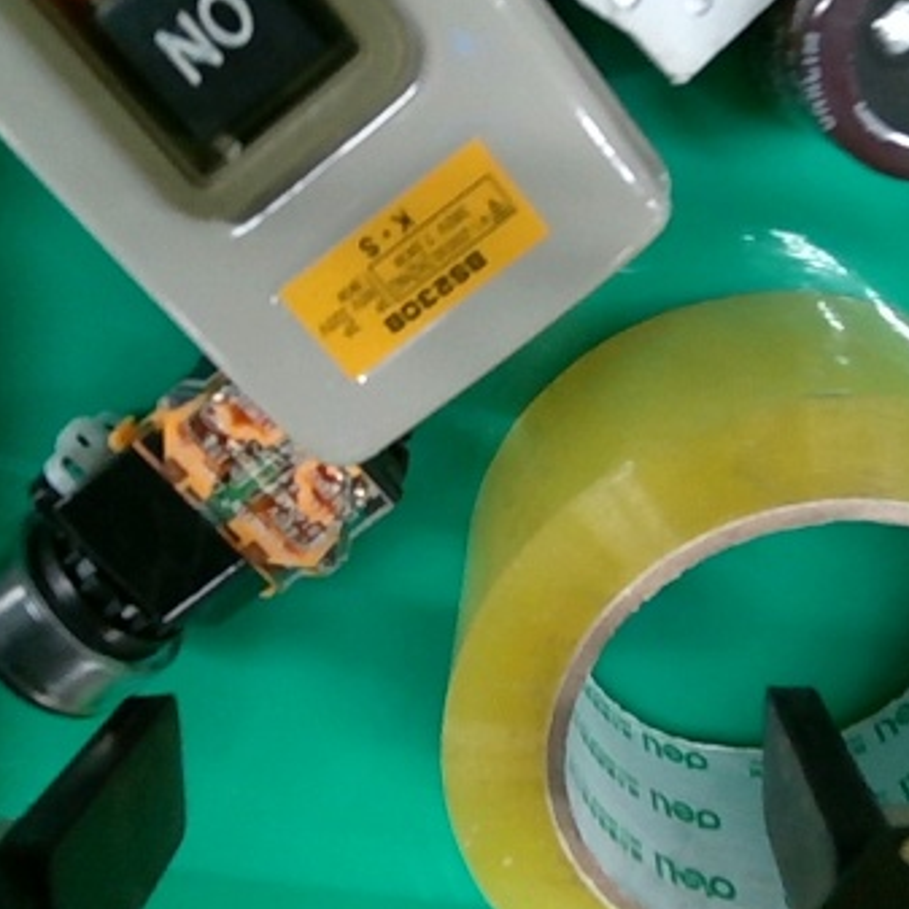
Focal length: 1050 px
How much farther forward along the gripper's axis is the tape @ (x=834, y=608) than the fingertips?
33 mm.
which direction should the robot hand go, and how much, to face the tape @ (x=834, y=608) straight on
65 mm right; 6 mm up.
